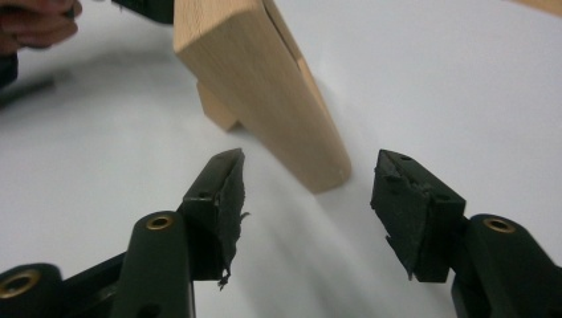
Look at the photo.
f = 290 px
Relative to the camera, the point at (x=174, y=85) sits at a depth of 10 in.
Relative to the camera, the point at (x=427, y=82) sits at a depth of 9 in.
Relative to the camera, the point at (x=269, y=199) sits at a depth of 7 in.
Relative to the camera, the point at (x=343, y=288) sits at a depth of 6 in.
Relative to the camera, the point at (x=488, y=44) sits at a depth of 10 in.
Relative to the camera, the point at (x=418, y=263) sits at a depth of 3 in.
